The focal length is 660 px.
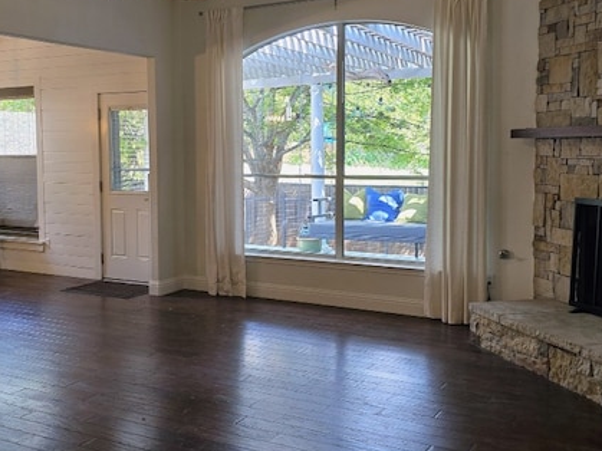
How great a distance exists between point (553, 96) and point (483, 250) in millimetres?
1300

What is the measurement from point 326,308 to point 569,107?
262cm

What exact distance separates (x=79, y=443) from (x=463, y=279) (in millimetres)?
3339

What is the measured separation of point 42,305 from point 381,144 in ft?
11.5

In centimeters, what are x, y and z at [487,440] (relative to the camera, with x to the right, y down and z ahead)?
(91, 105, 340)

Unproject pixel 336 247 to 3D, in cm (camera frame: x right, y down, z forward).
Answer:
(33, 20, 619)

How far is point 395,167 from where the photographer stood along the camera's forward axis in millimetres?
5890

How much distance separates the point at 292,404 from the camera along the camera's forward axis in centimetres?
382

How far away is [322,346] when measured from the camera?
193 inches

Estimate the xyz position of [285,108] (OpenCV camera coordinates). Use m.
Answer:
(-0.15, -1.13, 6.29)

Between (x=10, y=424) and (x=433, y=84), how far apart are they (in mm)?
4001

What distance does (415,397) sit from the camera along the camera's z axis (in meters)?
3.96

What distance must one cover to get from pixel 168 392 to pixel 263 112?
3.25 metres

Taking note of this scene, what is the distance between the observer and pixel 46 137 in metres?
7.56

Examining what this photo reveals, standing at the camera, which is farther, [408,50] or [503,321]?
[408,50]

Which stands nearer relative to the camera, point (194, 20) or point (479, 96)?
point (479, 96)

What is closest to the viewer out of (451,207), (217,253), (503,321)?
(503,321)

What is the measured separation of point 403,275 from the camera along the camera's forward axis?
587 centimetres

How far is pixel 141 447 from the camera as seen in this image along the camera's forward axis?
128 inches

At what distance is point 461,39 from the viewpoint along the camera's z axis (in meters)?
5.34

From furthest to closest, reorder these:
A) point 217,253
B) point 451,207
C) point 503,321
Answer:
point 217,253 > point 451,207 > point 503,321

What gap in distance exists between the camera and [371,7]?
18.9ft

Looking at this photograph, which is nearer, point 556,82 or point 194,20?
point 556,82
